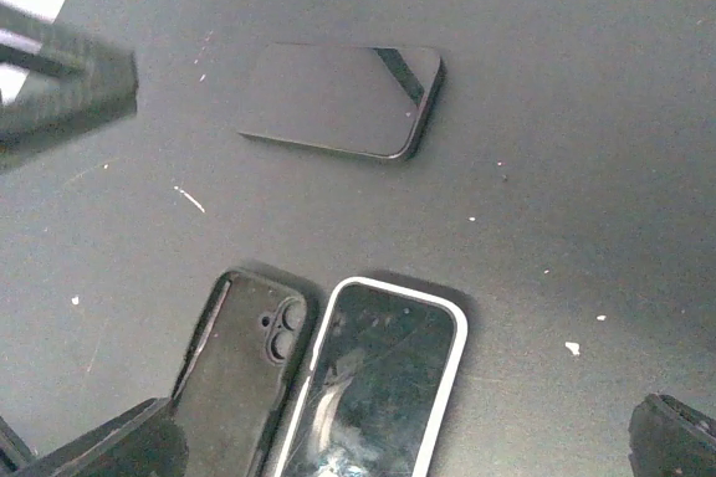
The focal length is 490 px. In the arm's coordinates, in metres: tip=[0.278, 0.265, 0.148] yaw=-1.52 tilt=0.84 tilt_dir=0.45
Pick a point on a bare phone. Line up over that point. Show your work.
Bare phone: pixel (354, 460)
Going straight down, the gripper lands at: (528, 412)
Error right in the picture ≈ -0.085 m
Error up in the picture ≈ -0.024 m
Picture right, in the arm's axes = (cos(yaw), sin(yaw)) = (cos(-1.52), sin(-1.52)) = (0.051, -0.999)
Picture up, in the arm's axes = (-sin(yaw), cos(yaw)) = (0.999, 0.051)
Move = error right * picture right + error up * picture up = -0.085 * (0.051, -0.999) + (-0.024) * (0.999, 0.051) = (-0.028, 0.084) m
Target = tip + move = (0.278, 0.265) + (-0.028, 0.084) = (0.250, 0.349) m
Distance to move = sqrt((-0.028)^2 + 0.084^2) = 0.089 m
Lined up already (within 0.02 m)? 0.089 >= 0.02, so no
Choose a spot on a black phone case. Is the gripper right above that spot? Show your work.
Black phone case: pixel (255, 326)
Going straight down, the gripper lands at: (528, 412)
Error right in the picture ≈ -0.159 m
Error up in the picture ≈ 0.049 m
Picture right, in the arm's axes = (cos(yaw), sin(yaw)) = (cos(-1.52), sin(-1.52)) = (0.051, -0.999)
Picture up, in the arm's axes = (-sin(yaw), cos(yaw)) = (0.999, 0.051)
Move = error right * picture right + error up * picture up = -0.159 * (0.051, -0.999) + 0.049 * (0.999, 0.051) = (0.041, 0.161) m
Target = tip + move = (0.278, 0.265) + (0.041, 0.161) = (0.319, 0.426) m
Distance to move = sqrt(0.041^2 + 0.161^2) = 0.166 m
Lined up (within 0.02 m)? 0.166 >= 0.02, so no
